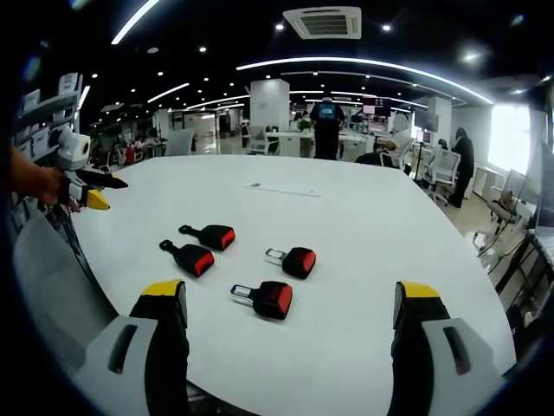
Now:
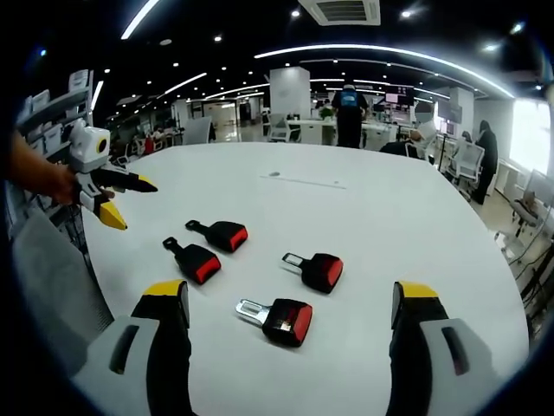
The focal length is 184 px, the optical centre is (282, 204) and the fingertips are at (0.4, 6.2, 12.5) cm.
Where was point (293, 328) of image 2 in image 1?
[277, 303]
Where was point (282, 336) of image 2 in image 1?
[269, 310]
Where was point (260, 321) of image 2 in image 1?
[251, 301]
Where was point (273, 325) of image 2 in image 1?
[261, 301]
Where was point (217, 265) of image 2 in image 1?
[211, 260]
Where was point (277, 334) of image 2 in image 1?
[264, 309]
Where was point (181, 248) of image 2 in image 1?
[177, 248]
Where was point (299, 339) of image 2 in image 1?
[283, 311]
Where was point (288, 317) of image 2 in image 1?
[273, 295]
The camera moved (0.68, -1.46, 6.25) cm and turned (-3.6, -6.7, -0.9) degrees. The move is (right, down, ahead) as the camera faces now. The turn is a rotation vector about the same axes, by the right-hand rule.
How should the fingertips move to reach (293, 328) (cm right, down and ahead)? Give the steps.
In image 1: (277, 303)
Lens distortion: too large to triangulate
Depth ≈ 15.7 cm
Right of the camera ≈ 1.1 cm
Down from the camera ≈ 12.8 cm
From the fingertips = (right, down, depth) − fingertips = (1.1, 12.8, 15.7) − (0.4, 6.2, 12.5) = (0.7, 6.6, 3.2) cm
Between the fingers? no
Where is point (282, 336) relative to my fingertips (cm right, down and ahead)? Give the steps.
In image 1: (269, 310)
Lens distortion: too large to triangulate
Depth ≈ 15.5 cm
Right of the camera ≈ 0.0 cm
Down from the camera ≈ 13.7 cm
From the fingertips = (right, down, depth) − fingertips = (0.0, 13.7, 15.5) − (0.4, 6.2, 12.5) = (-0.4, 7.5, 3.0) cm
Between the fingers? no
